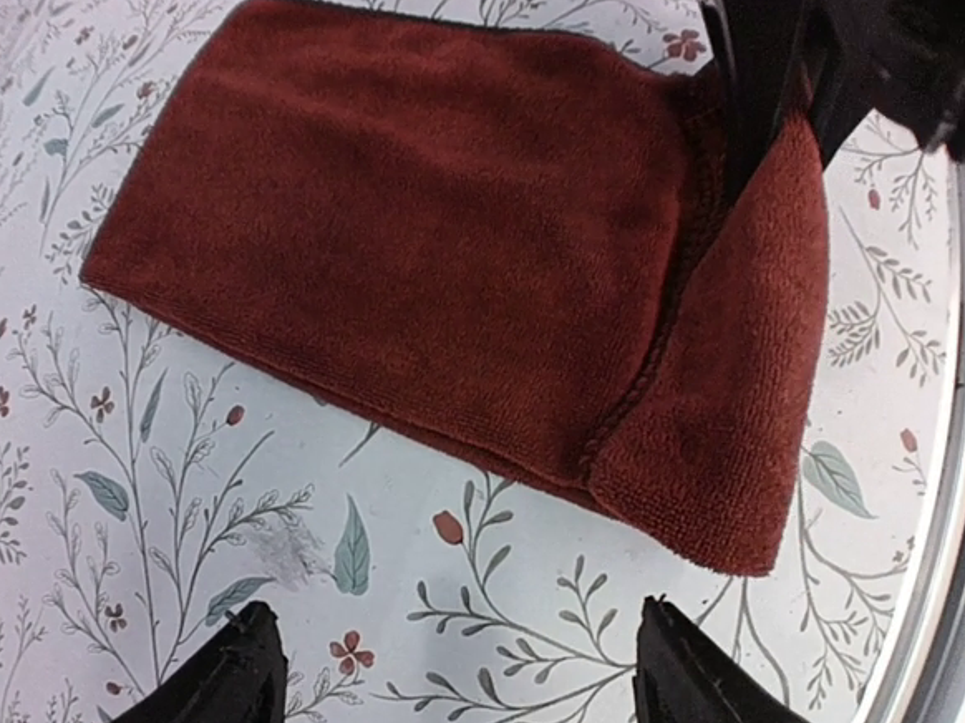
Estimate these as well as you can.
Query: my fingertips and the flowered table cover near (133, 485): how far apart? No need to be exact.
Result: 159 mm
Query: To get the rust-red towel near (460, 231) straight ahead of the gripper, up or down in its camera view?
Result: Up
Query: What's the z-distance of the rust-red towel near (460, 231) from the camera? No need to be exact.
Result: 174 mm
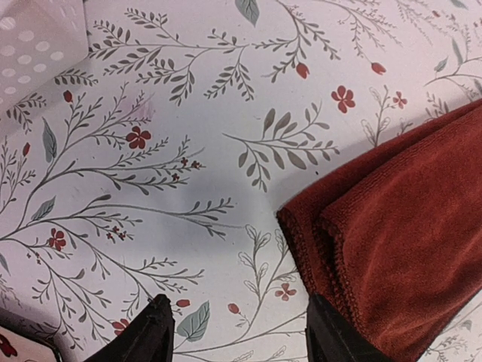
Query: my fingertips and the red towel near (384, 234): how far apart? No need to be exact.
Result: 99 mm
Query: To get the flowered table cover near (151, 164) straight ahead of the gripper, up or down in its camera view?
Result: Up
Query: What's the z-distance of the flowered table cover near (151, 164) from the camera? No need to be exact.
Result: 143 mm
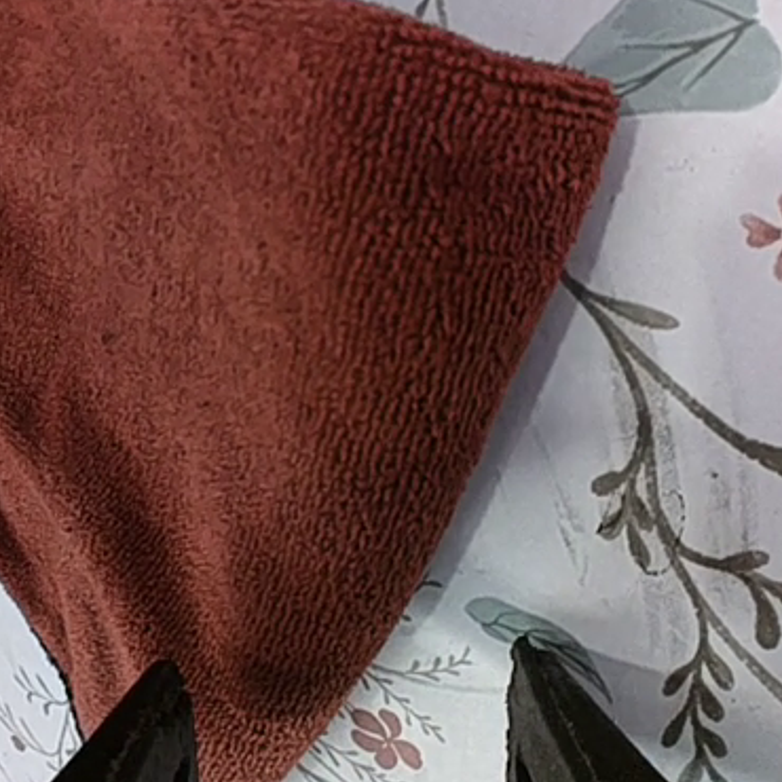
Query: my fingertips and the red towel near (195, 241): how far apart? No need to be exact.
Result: 68 mm
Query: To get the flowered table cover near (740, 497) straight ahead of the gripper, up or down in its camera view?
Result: Up
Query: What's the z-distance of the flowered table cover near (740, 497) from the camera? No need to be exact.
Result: 75 mm
